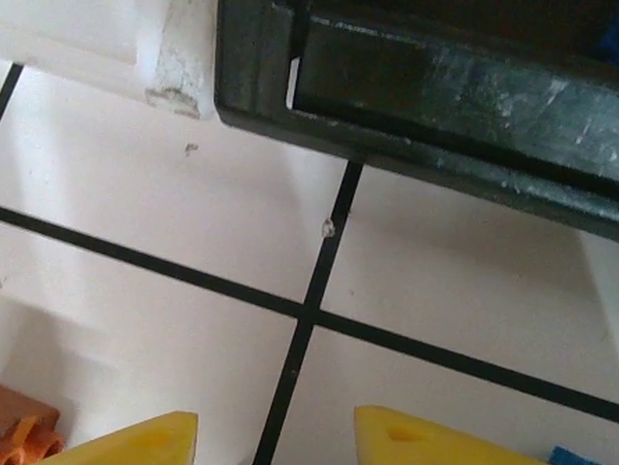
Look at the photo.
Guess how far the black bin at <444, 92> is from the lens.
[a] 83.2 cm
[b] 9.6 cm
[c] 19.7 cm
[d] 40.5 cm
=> b
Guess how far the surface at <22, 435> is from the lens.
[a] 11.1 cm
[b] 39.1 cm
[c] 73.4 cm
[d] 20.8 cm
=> a
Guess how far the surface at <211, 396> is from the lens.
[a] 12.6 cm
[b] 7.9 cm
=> a
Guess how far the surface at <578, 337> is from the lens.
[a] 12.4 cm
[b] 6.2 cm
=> a
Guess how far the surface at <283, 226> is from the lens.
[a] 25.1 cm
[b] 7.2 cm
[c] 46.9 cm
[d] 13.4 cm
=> d
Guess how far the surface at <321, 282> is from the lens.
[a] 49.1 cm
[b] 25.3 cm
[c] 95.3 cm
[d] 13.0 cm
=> d
